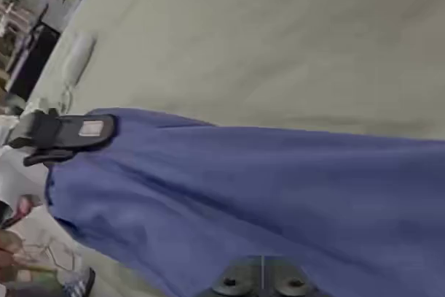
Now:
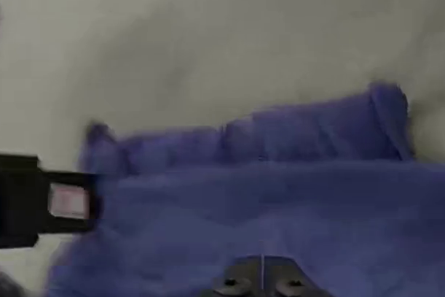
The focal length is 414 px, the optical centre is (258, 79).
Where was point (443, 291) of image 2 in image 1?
[397, 264]
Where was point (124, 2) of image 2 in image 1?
[200, 39]
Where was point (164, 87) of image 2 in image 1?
[223, 107]
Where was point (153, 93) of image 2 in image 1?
[214, 111]
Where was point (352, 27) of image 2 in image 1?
[364, 63]
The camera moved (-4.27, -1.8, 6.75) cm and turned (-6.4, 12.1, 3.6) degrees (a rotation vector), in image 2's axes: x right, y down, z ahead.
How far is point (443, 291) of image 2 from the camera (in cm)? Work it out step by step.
Same point in image 1: (397, 264)
Lens distortion: too large to triangulate
Depth ≈ 14.5 cm
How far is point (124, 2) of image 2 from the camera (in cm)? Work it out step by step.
Same point in image 1: (200, 39)
Lens distortion: too large to triangulate
Depth ≈ 38.5 cm
